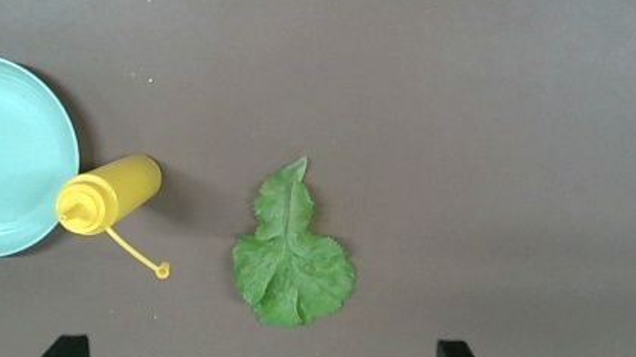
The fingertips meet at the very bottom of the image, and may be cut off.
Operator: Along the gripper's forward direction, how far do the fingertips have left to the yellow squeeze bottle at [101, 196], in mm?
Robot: 281
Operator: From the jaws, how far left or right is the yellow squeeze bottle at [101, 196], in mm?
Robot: left: 142
